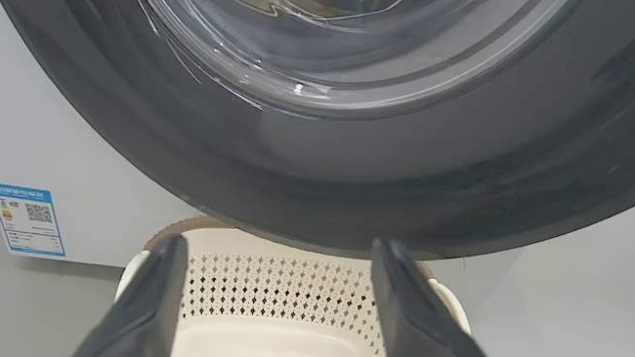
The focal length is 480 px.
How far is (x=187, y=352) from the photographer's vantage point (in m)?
0.51

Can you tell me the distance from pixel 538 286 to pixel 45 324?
651 millimetres

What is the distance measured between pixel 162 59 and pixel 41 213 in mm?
253

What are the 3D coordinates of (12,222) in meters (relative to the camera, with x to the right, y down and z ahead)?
(-0.338, 0.050, 0.497)

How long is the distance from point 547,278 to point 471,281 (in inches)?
8.71

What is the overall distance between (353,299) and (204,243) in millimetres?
181

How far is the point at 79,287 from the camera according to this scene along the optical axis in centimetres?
54.8

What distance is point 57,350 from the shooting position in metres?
0.48

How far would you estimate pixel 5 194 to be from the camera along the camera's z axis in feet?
1.54

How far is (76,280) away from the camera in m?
0.56

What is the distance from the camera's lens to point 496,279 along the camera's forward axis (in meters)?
0.57

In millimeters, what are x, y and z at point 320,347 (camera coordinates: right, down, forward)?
(4, 195, 546)

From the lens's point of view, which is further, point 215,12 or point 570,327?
point 570,327

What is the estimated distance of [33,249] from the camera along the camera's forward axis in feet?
1.72

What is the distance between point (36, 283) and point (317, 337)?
34.0cm

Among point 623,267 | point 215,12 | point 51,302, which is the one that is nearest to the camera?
point 215,12

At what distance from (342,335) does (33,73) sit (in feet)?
1.38

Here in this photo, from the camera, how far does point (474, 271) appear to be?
55.6 cm

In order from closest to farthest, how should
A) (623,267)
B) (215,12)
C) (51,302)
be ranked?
(215,12) → (51,302) → (623,267)

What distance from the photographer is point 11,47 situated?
0.36 metres

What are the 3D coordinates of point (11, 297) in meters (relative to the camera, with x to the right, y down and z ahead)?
(-0.355, 0.140, 0.519)

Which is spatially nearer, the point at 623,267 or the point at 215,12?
the point at 215,12
